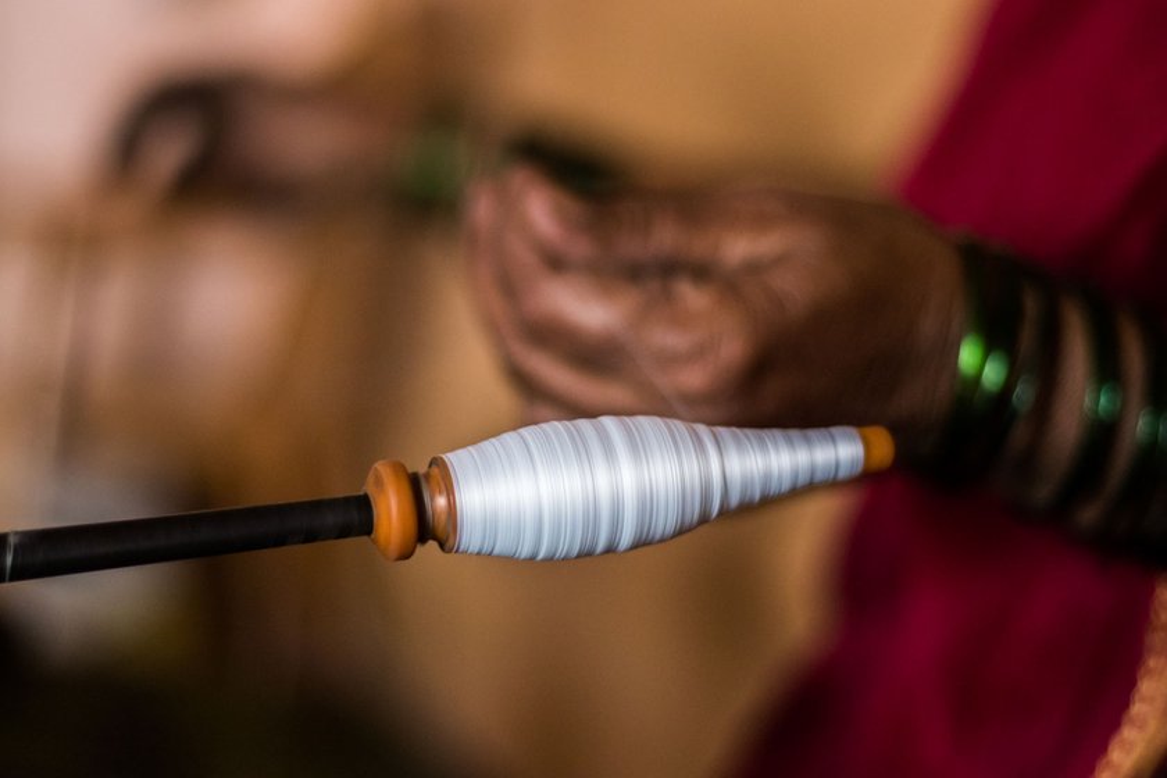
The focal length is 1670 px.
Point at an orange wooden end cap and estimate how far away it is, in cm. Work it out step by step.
Position in the image: (392, 510)
Edge pixels: (384, 460), (400, 559)
Span in the image = √((400 − 384)² + (559 − 460)²) = 100 px
Real span ≈ 2.2 cm
Distance from the camera = focal length × real span ÷ span in the image = 1670 × 2.2 ÷ 100 = 36.7 cm
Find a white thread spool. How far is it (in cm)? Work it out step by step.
Position in the image: (631, 479)
Edge pixels: (456, 505), (889, 446)
Span in the image = √((889 − 456)² + (505 − 446)²) = 437 px
Real span ≈ 10.4 cm
Distance from the camera = focal length × real span ÷ span in the image = 1670 × 10.4 ÷ 437 = 39.7 cm
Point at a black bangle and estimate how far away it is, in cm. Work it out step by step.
Position in the image: (1095, 409)
Edge pixels: (1078, 500), (1101, 300)
Span in the image = √((1101 − 1078)² + (500 − 300)²) = 201 px
Real span ≈ 5.5 cm
Distance from the camera = focal length × real span ÷ span in the image = 1670 × 5.5 ÷ 201 = 45.7 cm
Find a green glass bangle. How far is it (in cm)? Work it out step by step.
Position in the image: (981, 368)
Edge pixels: (964, 482), (998, 257)
Span in the image = √((998 − 964)² + (482 − 257)²) = 228 px
Real span ≈ 6.1 cm
Distance from the camera = focal length × real span ÷ span in the image = 1670 × 6.1 ÷ 228 = 44.7 cm
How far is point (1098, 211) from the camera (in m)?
0.528
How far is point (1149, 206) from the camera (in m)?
0.516
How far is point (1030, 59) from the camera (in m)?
0.597
